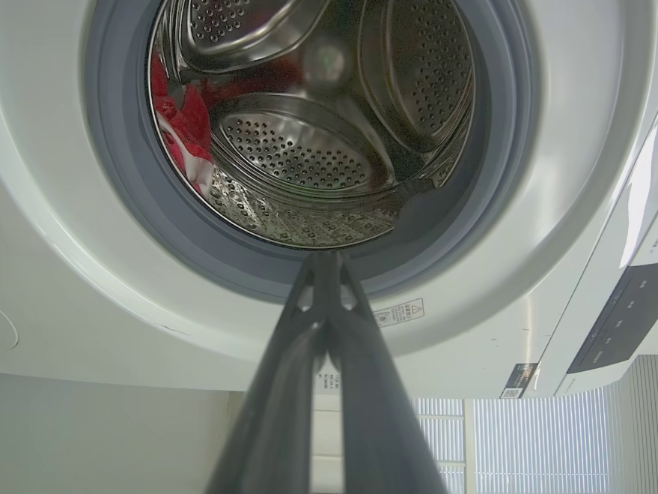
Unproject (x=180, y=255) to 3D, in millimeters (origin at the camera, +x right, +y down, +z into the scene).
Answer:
(-142, 8, 352)

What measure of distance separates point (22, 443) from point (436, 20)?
3.015 feet

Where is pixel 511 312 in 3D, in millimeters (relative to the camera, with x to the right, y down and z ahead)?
(175, 63, 350)

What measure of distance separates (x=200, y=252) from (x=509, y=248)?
0.286m

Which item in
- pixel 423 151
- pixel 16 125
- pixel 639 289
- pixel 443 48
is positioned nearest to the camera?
pixel 16 125

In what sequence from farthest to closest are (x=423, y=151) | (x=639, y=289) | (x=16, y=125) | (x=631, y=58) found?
1. (x=423, y=151)
2. (x=639, y=289)
3. (x=16, y=125)
4. (x=631, y=58)

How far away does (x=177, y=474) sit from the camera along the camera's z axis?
43.05 inches

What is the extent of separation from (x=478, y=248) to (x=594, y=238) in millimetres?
94

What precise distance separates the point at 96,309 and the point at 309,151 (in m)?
0.441

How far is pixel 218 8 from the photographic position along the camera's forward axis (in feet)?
1.839

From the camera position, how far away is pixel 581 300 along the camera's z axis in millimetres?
344

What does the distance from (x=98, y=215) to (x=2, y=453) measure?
0.485 m

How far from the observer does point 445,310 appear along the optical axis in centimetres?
37.4

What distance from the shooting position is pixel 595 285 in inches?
13.09

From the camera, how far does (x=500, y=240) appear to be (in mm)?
325

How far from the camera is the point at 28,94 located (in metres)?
0.273

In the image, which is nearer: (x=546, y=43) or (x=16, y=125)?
(x=546, y=43)

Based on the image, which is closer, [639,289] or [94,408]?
[639,289]

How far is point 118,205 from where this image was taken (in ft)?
1.077

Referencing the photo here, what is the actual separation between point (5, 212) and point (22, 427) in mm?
460

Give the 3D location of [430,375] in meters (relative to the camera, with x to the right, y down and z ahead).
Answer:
(0.112, 0.142, 0.408)

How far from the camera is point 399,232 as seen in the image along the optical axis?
0.389m

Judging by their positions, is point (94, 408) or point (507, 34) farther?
point (94, 408)
